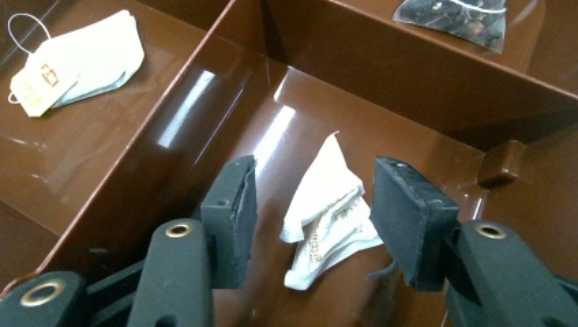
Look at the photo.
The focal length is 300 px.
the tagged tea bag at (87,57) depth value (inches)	5.8
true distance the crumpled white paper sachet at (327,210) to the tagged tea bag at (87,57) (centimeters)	14.0
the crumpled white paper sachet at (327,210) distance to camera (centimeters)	10.6
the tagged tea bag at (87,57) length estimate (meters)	0.067
